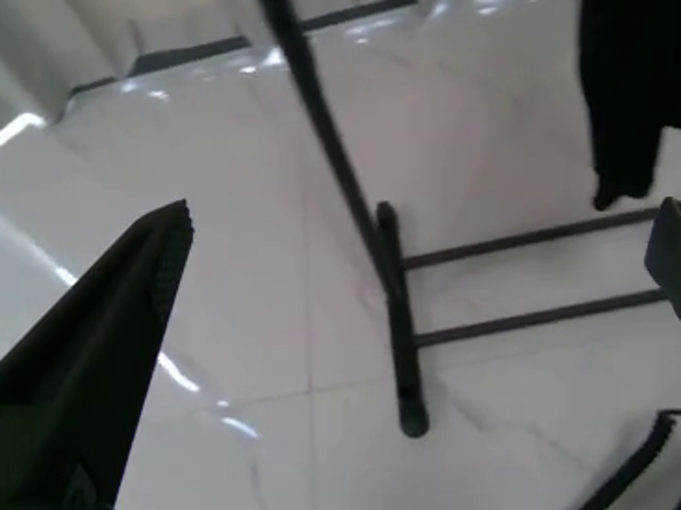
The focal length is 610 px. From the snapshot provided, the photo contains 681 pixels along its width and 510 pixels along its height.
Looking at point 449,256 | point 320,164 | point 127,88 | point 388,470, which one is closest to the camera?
point 388,470

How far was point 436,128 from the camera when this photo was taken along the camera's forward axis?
117.0 cm

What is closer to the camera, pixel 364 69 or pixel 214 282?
pixel 214 282

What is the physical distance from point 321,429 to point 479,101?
698mm

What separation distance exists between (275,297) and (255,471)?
289mm

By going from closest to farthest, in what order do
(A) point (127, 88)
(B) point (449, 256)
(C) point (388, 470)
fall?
(C) point (388, 470) → (B) point (449, 256) → (A) point (127, 88)

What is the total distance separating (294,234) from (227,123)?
0.37 m

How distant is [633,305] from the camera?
87.5cm

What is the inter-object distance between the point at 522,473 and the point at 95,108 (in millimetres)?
1240

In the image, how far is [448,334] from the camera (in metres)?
0.92

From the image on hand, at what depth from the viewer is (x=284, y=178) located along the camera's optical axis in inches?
47.16

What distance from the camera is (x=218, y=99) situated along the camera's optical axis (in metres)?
1.38

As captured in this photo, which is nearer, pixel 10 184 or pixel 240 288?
pixel 240 288

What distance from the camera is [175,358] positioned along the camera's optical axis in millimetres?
1026

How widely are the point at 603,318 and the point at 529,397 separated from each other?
0.545 feet

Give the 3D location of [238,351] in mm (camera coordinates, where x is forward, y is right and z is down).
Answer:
(1005, -165, 157)

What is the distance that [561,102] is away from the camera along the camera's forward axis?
3.696ft

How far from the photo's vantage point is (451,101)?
120.1 cm

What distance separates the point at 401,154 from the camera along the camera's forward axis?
1157 millimetres

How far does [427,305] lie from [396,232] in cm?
14.7

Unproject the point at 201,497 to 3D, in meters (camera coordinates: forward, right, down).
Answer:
(0.883, -0.197, 0.346)

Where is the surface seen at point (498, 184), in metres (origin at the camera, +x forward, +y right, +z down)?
(1.059, 0.280, -0.125)

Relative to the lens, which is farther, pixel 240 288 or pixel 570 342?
pixel 240 288
